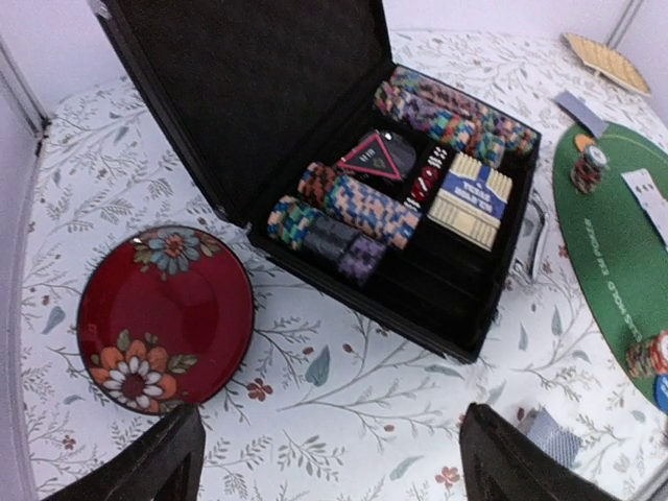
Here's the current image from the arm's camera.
The boxed deck at [470, 198] sits 31 cm from the camera.
The round dark-red flowered dish at [167, 313] sits 27 cm from the camera.
The open black case at [438, 297] sits 29 cm from the camera.
The spot at pixel [52, 430] sits 21 cm from the camera.
The spot at pixel [377, 421] sits 25 cm from the camera.
The spot at pixel [72, 173] sits 34 cm from the camera.
The difference in camera distance, the spot at pixel [62, 22] minus the spot at pixel [271, 373], is 5 cm.
